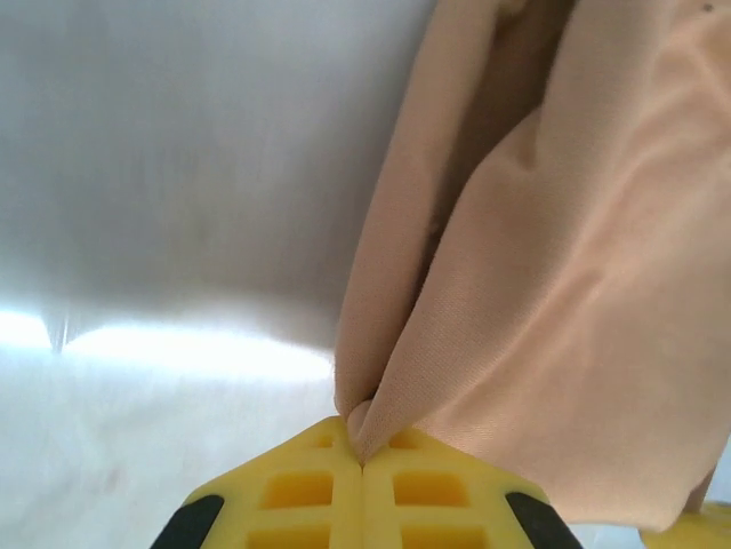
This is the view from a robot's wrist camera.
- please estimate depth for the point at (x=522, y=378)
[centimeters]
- 15.2 cm
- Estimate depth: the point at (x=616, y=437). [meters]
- 0.182 m
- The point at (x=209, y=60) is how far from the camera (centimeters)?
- 9.0 cm
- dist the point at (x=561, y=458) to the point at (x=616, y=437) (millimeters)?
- 28 mm
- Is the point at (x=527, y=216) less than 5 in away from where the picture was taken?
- yes
